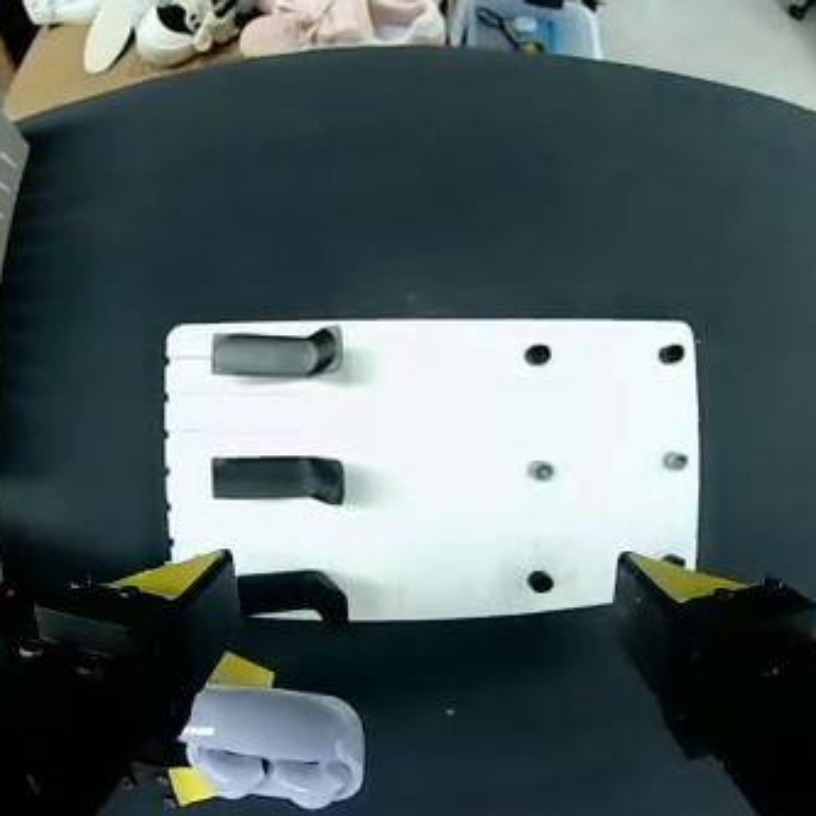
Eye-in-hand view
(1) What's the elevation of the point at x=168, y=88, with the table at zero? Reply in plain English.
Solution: Its height is 0.000 m.
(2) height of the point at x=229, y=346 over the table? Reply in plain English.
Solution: It's 0.035 m up.
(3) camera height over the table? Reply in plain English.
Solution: The camera is at 0.273 m.
